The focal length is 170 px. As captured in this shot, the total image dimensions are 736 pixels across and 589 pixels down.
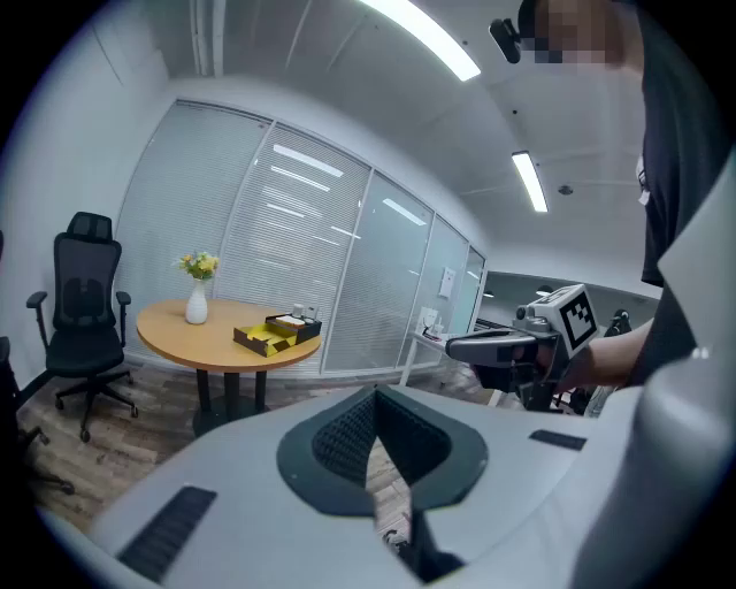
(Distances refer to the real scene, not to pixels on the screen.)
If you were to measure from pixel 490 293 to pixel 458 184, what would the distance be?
2.536 m

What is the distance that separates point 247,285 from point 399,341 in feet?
6.334

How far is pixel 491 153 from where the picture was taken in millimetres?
1916

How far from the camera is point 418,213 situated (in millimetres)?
2153

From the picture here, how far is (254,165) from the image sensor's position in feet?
3.682

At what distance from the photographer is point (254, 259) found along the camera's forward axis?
51.09 inches

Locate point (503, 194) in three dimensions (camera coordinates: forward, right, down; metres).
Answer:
(2.561, 2.546, -1.931)

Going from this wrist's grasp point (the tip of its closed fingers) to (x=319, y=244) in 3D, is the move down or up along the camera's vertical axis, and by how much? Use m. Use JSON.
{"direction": "up", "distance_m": 0.540}

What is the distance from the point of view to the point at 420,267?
2.322 metres

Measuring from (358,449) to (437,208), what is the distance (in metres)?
2.848

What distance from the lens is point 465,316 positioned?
3344 mm

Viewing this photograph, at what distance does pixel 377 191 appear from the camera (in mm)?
1786

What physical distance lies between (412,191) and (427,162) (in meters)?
0.673

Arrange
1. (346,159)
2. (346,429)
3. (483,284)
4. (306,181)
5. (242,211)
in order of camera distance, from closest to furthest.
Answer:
(346,429) → (242,211) → (306,181) → (346,159) → (483,284)

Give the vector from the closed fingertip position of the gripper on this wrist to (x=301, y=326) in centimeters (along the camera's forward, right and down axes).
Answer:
(72.7, -35.2, 10.1)

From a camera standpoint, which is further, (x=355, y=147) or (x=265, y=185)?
(x=355, y=147)

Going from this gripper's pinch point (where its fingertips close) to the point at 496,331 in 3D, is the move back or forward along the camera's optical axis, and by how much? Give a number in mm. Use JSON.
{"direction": "forward", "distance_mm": 113}

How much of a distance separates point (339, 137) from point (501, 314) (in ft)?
14.319

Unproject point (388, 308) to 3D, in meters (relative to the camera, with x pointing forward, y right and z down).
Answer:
(2.135, 0.226, 0.163)

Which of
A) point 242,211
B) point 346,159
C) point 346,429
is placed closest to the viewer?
point 346,429

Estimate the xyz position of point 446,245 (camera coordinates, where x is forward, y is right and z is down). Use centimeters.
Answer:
(257.2, 122.2, -79.9)

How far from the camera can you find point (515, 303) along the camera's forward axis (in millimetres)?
3176

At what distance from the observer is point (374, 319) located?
2.057 m

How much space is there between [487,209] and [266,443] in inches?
174.03

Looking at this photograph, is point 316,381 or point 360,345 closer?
point 316,381

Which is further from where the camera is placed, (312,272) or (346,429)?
(312,272)

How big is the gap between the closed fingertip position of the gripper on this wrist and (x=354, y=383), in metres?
2.055
